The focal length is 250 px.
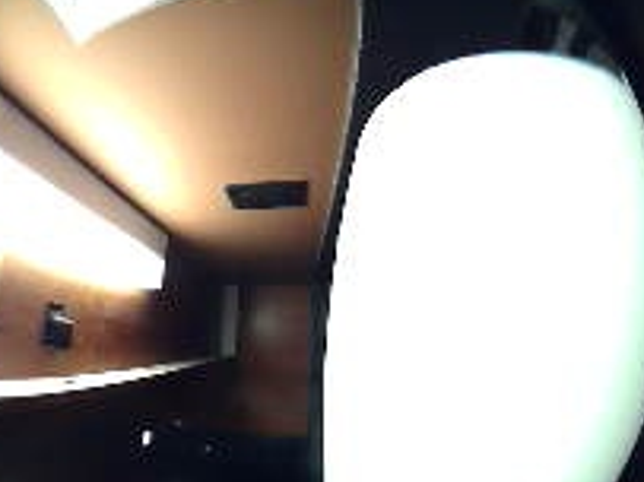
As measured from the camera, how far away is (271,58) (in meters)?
0.200

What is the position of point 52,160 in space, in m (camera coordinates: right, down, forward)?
(-0.329, -0.122, 0.183)

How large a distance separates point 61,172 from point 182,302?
0.504 metres

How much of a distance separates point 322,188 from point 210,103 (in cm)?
22.4

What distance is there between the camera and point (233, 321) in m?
0.916

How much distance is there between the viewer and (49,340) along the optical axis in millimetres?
160

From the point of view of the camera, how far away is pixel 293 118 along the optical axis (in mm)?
274

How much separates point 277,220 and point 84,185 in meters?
0.356

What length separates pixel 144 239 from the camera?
15.60 inches

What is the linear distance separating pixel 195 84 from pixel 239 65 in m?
0.050

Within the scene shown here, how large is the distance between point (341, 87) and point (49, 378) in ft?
1.618

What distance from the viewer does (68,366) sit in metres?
0.186

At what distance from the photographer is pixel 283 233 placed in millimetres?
559

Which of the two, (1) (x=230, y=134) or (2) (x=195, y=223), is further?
(2) (x=195, y=223)

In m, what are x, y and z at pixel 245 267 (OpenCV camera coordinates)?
(-0.248, 0.088, 0.784)

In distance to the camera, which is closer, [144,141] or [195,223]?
[144,141]

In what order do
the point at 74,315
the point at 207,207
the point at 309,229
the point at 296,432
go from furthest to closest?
the point at 296,432 → the point at 309,229 → the point at 207,207 → the point at 74,315

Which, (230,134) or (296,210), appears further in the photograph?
(296,210)

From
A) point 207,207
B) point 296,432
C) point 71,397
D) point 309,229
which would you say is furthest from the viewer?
point 296,432

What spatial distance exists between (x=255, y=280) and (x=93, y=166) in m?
0.755

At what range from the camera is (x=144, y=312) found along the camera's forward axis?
1.351ft

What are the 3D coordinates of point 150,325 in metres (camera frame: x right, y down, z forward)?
(-0.369, 0.184, 0.430)

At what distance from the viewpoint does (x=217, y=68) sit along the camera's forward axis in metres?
0.196
